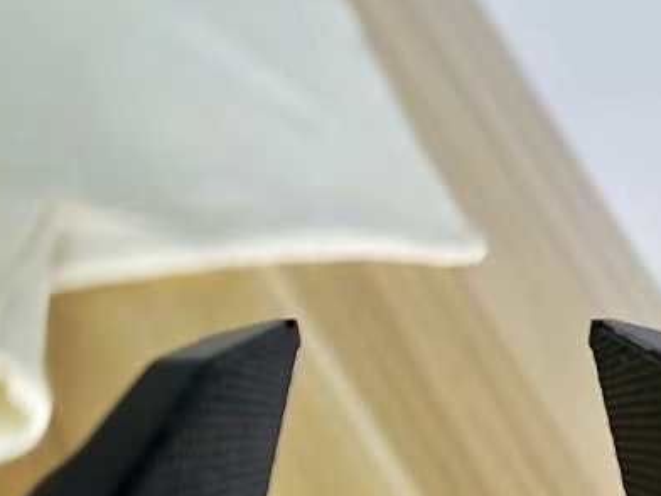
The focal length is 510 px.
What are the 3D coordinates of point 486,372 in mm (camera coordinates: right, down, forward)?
(89, 71, 279)

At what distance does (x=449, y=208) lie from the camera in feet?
1.091

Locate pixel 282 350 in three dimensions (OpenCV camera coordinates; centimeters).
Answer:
(-0.9, 1.9, 9.4)

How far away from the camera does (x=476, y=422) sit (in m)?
0.256

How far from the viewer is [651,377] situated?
2.67 inches

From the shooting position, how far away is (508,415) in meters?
0.273

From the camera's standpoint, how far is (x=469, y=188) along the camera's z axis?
361mm

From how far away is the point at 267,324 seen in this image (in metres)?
0.095

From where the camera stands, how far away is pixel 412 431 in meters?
0.230

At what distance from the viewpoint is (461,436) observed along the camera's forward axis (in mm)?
246

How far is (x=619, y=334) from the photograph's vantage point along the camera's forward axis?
81 millimetres

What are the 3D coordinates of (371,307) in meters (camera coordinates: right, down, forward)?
(0.021, 0.030, 0.253)

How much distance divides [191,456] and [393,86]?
33.9cm
